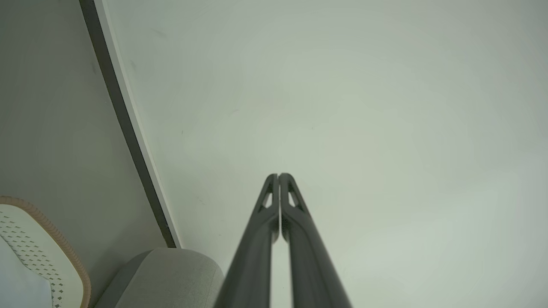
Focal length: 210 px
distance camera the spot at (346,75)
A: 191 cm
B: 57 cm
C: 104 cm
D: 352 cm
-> B
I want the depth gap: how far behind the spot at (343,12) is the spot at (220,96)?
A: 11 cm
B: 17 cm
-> A
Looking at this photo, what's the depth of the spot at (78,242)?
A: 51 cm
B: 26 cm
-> A
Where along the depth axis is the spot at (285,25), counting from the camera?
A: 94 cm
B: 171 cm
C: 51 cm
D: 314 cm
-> C
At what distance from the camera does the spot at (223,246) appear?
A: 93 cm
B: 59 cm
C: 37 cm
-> A
